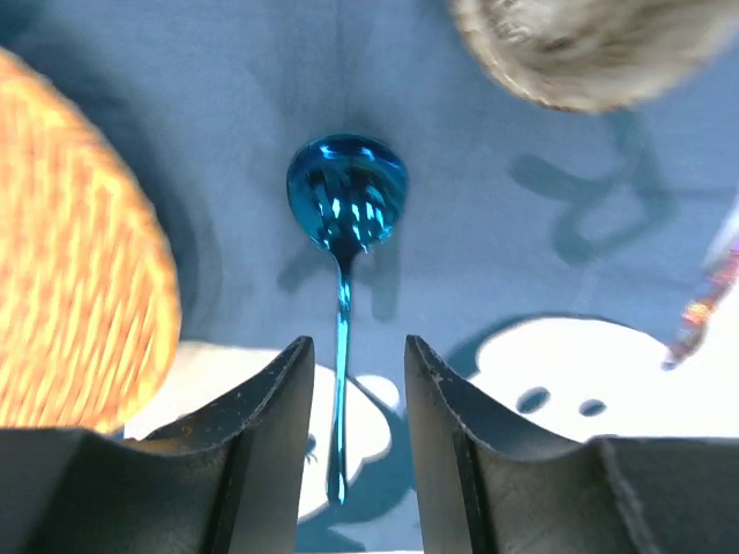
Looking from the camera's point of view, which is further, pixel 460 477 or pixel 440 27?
pixel 440 27

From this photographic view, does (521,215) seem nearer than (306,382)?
No

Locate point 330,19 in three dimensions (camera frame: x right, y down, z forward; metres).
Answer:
(-0.011, -0.076, 0.130)

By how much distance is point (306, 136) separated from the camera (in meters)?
0.147

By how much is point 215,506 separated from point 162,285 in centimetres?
11.3

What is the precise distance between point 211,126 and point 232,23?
0.031 metres

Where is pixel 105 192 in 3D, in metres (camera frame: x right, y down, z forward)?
(-0.080, -0.027, 0.136)

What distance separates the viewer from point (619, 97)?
11.1cm

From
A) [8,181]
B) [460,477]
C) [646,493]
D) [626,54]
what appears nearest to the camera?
[646,493]

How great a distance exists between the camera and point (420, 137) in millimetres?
150

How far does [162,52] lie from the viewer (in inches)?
5.20

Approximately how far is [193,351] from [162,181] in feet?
0.247

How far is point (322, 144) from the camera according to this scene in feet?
0.474

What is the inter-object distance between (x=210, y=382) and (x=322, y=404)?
0.171 feet

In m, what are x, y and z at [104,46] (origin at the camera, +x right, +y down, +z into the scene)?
(-0.077, -0.068, 0.131)

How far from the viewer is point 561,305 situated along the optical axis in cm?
18.9

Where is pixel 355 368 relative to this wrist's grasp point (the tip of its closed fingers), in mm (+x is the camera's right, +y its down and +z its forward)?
(-3, 19, 54)

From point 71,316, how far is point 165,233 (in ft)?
0.167

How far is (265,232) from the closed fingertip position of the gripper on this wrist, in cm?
5.3

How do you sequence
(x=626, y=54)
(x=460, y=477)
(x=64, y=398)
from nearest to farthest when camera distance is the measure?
(x=460, y=477) < (x=626, y=54) < (x=64, y=398)

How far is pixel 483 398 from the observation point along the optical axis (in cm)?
9.3

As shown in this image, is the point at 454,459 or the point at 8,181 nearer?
the point at 454,459

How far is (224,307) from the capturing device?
0.181m

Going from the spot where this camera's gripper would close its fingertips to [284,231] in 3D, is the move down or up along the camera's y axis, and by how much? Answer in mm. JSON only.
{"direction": "up", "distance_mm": 38}

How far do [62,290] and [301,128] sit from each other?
107 millimetres

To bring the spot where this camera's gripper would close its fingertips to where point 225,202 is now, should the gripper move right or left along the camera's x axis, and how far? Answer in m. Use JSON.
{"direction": "left", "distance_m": 0.047}

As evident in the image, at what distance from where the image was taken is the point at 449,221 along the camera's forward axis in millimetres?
166
